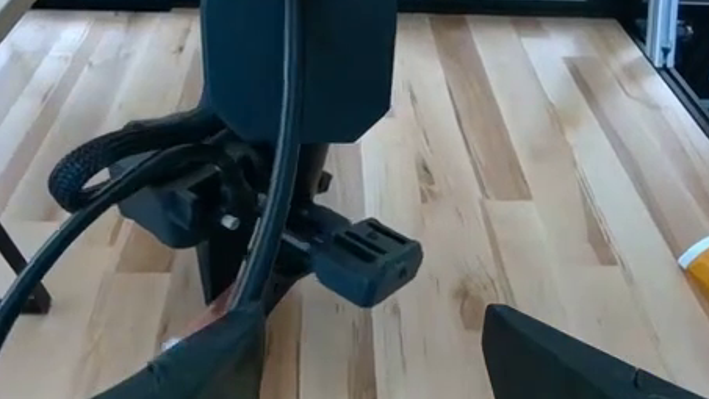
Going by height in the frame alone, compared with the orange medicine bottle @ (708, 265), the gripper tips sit lower.
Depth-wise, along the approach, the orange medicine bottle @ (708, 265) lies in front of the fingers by 21.3 cm.
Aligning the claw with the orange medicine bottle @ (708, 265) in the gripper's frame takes 23.5 cm right and 7.4 cm down.
